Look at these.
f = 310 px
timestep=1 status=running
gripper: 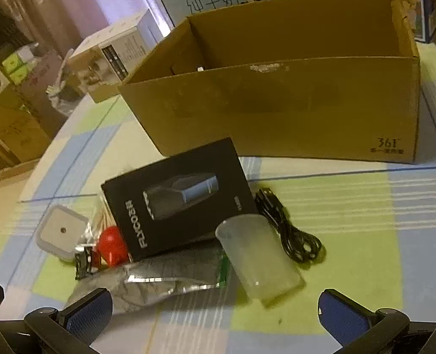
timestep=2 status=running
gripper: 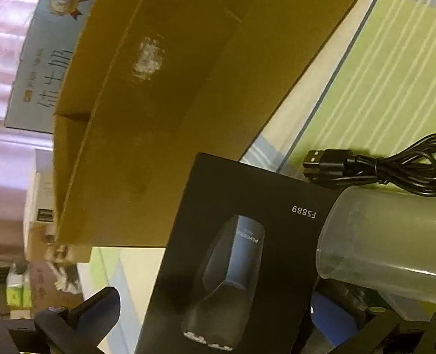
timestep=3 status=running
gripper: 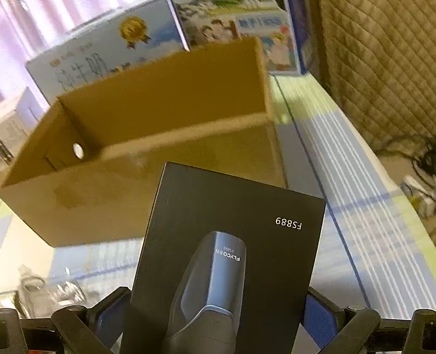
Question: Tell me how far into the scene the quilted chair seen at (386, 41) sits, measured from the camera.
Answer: about 22.8 inches

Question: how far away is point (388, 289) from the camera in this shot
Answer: about 9.7 inches

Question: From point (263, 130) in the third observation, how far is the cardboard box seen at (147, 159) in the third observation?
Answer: about 4.1 inches

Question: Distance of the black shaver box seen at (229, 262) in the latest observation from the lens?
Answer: about 4.3 inches

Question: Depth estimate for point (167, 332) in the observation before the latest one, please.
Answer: about 5.7 inches

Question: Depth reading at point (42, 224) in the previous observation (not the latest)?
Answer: about 19.5 inches

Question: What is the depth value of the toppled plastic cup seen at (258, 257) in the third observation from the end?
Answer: about 10.3 inches

